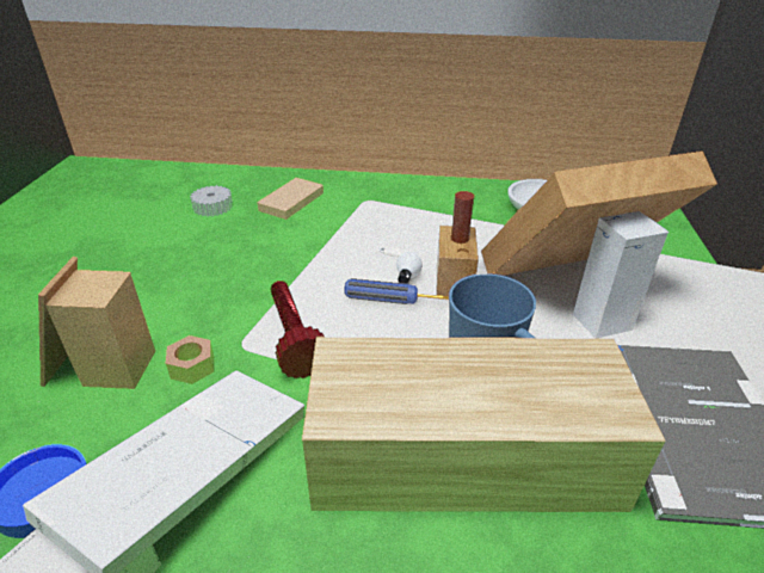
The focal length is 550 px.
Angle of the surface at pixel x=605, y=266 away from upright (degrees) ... 0 degrees
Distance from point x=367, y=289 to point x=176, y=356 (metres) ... 0.199 m
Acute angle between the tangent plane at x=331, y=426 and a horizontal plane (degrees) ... 0 degrees
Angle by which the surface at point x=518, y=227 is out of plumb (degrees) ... 0 degrees
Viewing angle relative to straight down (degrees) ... 54 degrees
